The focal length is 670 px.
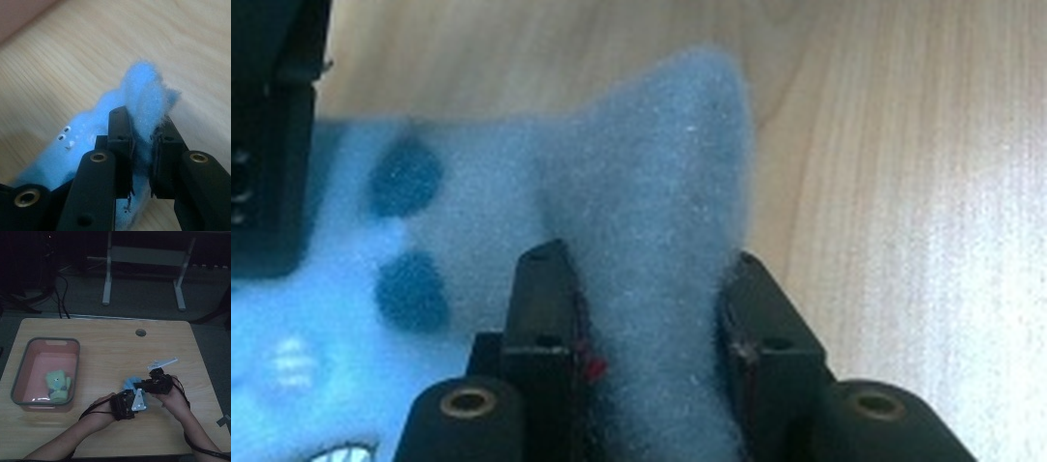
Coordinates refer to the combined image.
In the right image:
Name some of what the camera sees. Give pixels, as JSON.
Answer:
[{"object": "blue glove", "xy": [426, 278]}]

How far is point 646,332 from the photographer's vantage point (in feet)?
0.270

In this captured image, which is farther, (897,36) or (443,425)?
(897,36)

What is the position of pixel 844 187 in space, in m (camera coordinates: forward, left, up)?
(0.162, -0.047, 0.010)

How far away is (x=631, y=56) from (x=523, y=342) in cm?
12.9

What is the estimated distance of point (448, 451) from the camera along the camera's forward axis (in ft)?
0.197

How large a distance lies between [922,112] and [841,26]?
1.26 inches

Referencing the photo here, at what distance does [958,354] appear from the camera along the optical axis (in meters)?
0.143

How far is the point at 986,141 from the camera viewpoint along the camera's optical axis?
0.531 ft

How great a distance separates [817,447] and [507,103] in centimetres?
14.2

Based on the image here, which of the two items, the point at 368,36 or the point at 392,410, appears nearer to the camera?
the point at 392,410

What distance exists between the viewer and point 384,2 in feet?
0.703

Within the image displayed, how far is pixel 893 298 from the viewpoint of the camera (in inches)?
5.90

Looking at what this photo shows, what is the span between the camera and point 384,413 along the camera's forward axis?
10.3 cm

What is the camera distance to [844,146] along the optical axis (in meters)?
0.167

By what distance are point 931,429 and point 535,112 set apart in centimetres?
14.0

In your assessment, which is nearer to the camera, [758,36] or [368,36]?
[758,36]

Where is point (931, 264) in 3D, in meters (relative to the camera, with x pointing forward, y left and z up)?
(0.152, -0.063, -0.008)
